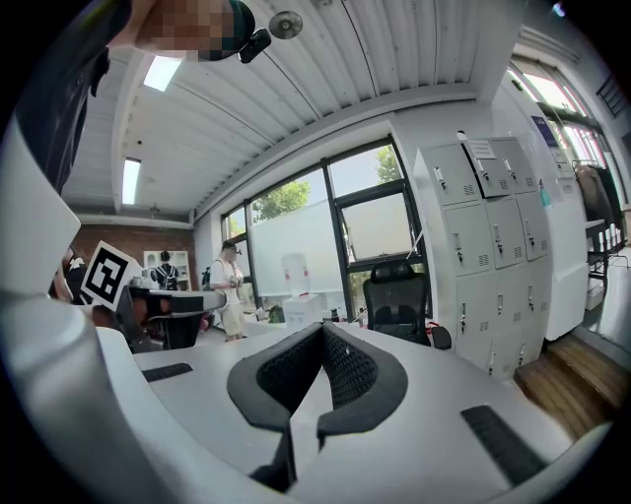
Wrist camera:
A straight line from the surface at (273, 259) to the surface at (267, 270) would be 23 centimeters long.
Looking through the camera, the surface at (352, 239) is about 196 centimeters away.
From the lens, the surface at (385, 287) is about 114 centimeters away.
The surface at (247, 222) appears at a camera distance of 262 centimeters.
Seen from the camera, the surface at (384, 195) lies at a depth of 163 centimeters.
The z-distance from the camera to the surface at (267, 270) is 243 centimeters.
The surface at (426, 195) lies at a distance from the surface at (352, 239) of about 111 centimeters.
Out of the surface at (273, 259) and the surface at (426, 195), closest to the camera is the surface at (426, 195).
